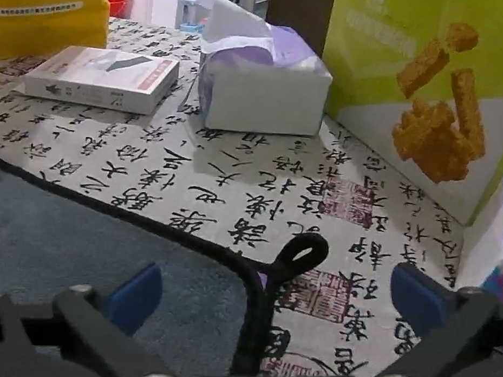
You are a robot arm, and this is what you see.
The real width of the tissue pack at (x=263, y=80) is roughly 10.5 centimeters.
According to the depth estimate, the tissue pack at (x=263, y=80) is 31.7 centimeters from the camera.
